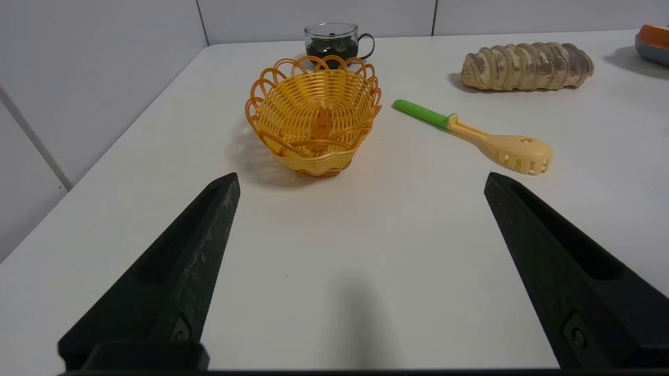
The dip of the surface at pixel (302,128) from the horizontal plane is 12°.
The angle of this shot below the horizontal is 40°.
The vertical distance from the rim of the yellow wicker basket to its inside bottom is 3.9cm.
